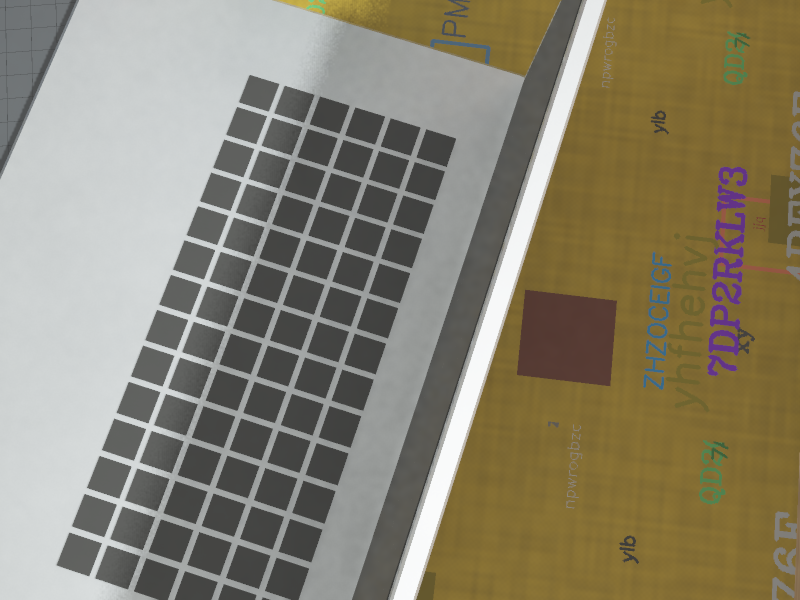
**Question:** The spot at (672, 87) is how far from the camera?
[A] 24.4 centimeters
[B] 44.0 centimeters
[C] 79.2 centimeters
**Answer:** C

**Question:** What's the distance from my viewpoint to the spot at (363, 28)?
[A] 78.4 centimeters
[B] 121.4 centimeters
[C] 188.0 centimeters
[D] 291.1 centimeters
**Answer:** A

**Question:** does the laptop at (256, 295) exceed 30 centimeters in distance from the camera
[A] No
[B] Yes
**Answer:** B

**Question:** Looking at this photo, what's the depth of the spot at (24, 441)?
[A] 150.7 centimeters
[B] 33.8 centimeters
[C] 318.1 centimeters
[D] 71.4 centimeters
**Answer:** D

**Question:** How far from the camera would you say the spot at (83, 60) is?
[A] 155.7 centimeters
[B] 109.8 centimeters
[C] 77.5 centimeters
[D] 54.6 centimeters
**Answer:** C

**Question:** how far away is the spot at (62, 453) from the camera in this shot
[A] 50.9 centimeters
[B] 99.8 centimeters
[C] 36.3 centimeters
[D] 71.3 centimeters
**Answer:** D

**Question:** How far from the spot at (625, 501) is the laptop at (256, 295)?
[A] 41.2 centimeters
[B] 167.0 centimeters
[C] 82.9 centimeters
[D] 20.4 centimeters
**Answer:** D

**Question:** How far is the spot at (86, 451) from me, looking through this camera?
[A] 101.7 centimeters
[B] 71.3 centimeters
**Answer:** B

